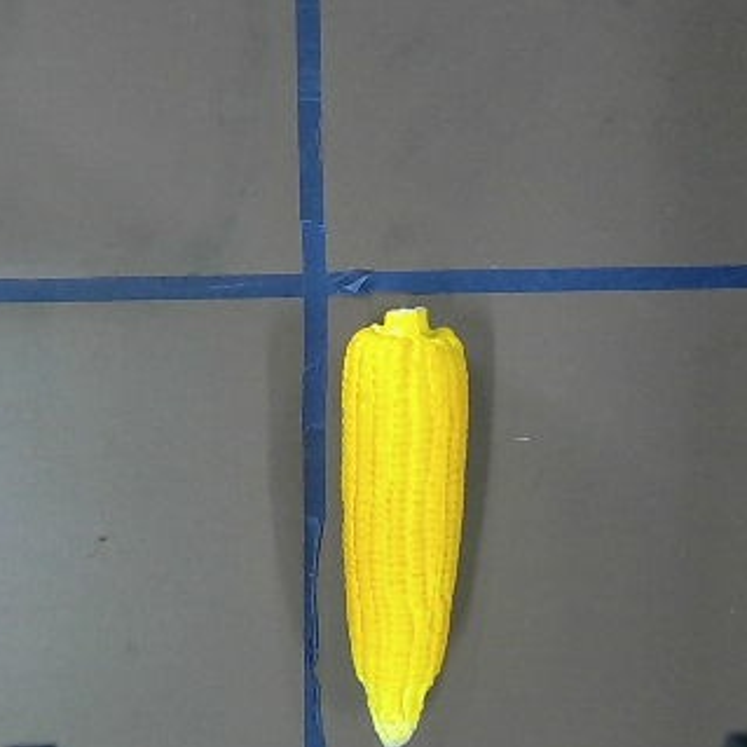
1. Give the depth of the corn relative to the camera.
around 43.4 cm
2. What does the corn measure across?
around 4.9 cm
3. If you measured the corn with a tape, what would you get along its longest side?
around 19.0 cm
